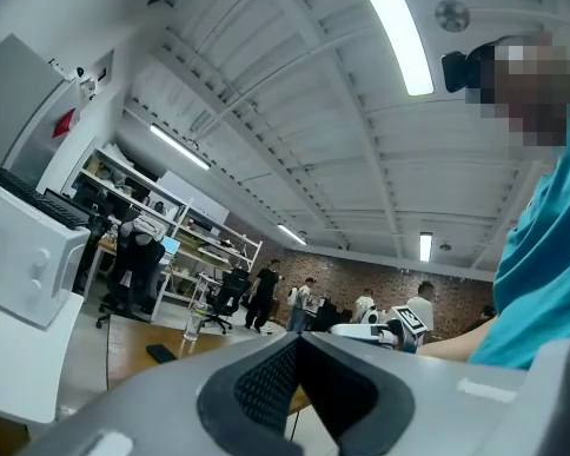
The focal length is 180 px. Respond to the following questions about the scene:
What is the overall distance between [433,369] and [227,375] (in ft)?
0.28

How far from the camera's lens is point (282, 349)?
3.18 inches

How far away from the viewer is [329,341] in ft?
0.28

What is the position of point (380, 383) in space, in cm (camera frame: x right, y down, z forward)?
(3.6, 5.9, 4.7)

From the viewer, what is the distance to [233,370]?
5.8 cm

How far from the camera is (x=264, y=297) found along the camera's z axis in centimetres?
406.5

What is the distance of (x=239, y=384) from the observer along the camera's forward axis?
0.176 ft

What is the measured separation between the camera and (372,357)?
0.204 ft

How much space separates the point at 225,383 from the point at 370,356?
0.209 feet

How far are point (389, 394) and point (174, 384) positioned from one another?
3.13 inches

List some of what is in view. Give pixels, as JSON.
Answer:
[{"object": "container", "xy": [192, 326]}]

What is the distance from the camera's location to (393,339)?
0.806ft

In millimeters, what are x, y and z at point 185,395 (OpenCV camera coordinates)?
(-36, 56, 42)

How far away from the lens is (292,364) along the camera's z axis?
0.281 feet
